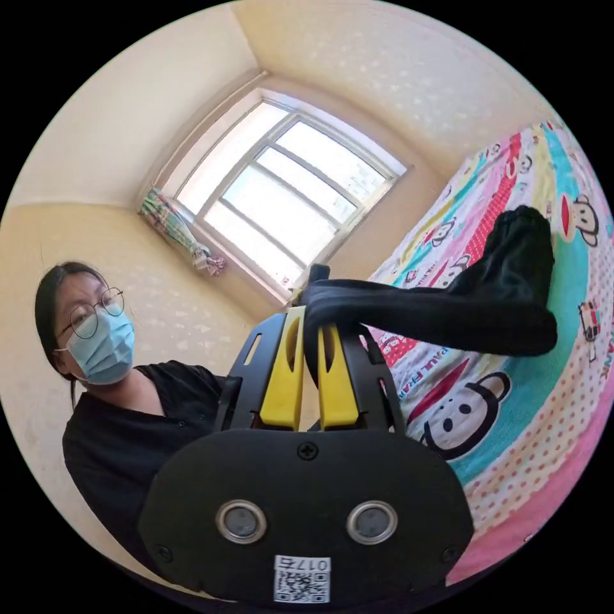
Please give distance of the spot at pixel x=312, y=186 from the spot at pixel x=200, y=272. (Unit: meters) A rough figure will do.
roughly 1.7 m
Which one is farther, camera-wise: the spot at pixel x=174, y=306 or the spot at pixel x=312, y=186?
the spot at pixel x=312, y=186
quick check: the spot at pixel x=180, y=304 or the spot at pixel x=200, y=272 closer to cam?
the spot at pixel x=180, y=304
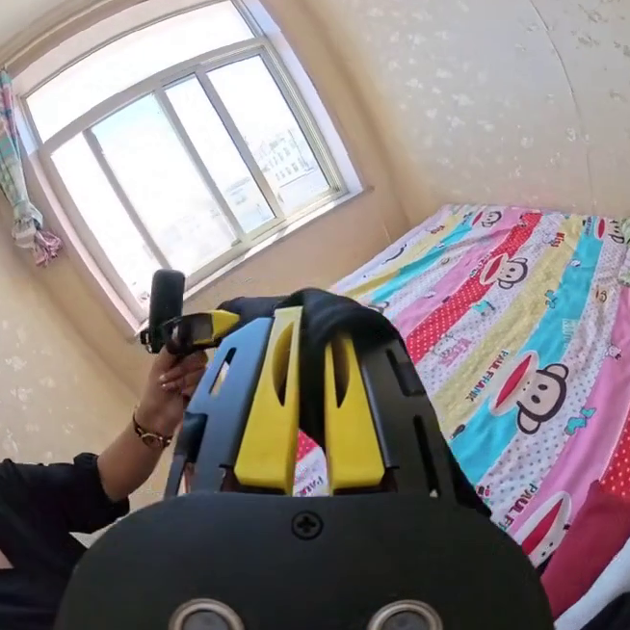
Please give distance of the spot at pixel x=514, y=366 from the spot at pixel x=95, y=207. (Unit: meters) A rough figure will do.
roughly 2.7 m
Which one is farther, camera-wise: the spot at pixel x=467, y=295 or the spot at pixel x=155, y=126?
the spot at pixel x=155, y=126
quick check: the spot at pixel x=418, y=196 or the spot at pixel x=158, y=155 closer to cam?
the spot at pixel x=158, y=155
